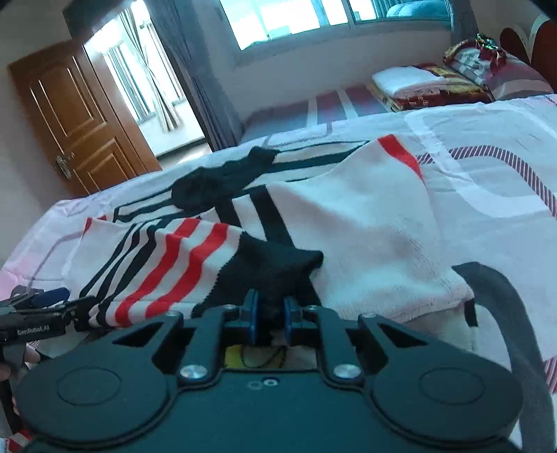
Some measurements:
**Question:** how much further back is pixel (445, 167) compared to the black sleeve cuff at (275, 268)
Options: 3.6 centimetres | 0.9 centimetres | 1.8 centimetres
**Answer:** 3.6 centimetres

**Question:** What is the depth value of pixel (85, 67)?
Options: 61.0 centimetres | 134.2 centimetres | 41.1 centimetres | 90.4 centimetres
**Answer:** 134.2 centimetres

**Question:** In this picture, how far from the camera is pixel (197, 290)?
Options: 18.0 centimetres | 5.2 centimetres | 9.6 centimetres
**Answer:** 18.0 centimetres

**Question:** What depth does the camera see pixel (267, 303) at?
Options: 13.6 centimetres | 6.5 centimetres
**Answer:** 13.6 centimetres

**Question:** Is distance camera to pixel (310, 210) smaller than 16 centimetres?
Options: Yes | No
**Answer:** No

